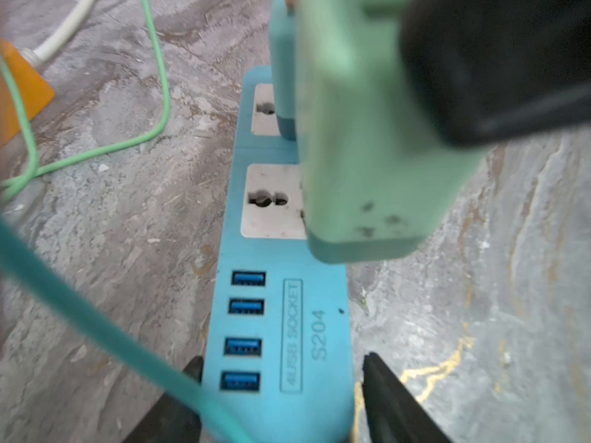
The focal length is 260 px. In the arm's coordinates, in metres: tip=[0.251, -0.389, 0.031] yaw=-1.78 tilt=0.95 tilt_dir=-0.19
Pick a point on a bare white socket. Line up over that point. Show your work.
Bare white socket: at (267, 201)
Spot straight below the gripper: (285, 364)
Offset right in the picture ≈ -0.007 m
Offset up in the picture ≈ 0.056 m
Picture right, in the arm's axes = (cos(yaw), sin(yaw)) = (cos(-1.78), sin(-1.78)) = (-0.208, -0.978)
Picture up, in the arm's axes = (-sin(yaw), cos(yaw)) = (0.978, -0.208)
Move = offset right · picture right + offset up · picture up = -0.007 · (-0.208, -0.978) + 0.056 · (0.978, -0.208) = (0.056, -0.005) m
New position = tip + move = (0.251, -0.389) + (0.056, -0.005) = (0.307, -0.394) m
Distance to move = √(0.056² + (-0.005)²) = 0.056 m
Lined up before the move (within 0.02 m)? 0.056 ≥ 0.02, so no
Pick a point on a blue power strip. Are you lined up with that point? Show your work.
Blue power strip: at (278, 325)
Spot straight below the gripper: (285, 364)
Offset right in the picture ≈ -0.001 m
Offset up in the picture ≈ 0.011 m
Picture right, in the arm's axes = (cos(yaw), sin(yaw)) = (cos(-1.78), sin(-1.78)) = (-0.208, -0.978)
Picture up, in the arm's axes = (-sin(yaw), cos(yaw)) = (0.978, -0.208)
Move = offset right · picture right + offset up · picture up = -0.001 · (-0.208, -0.978) + 0.011 · (0.978, -0.208) = (0.011, -0.001) m
New position = tip + move = (0.251, -0.389) + (0.011, -0.001) = (0.262, -0.390) m
Distance to move = √(0.011² + (-0.001)²) = 0.011 m
Lined up (within 0.02 m)? 0.011 < 0.02, so yes
